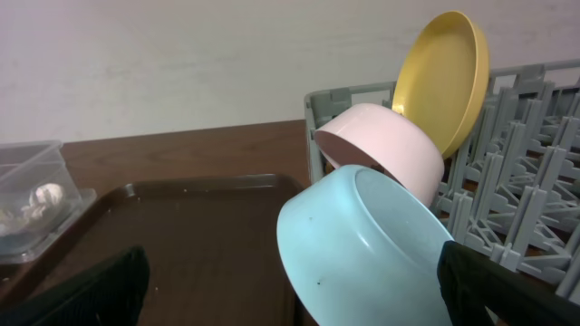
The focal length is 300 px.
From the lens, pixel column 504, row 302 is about 6.7 cm away.
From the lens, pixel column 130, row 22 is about 54.2 cm away.
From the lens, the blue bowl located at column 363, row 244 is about 12.5 cm away.
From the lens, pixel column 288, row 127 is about 59.4 cm away.
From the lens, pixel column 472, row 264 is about 7.8 cm away.
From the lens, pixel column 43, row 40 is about 56.7 cm away.
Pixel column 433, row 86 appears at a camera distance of 36.3 cm.
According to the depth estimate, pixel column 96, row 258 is 34.1 cm from the camera.
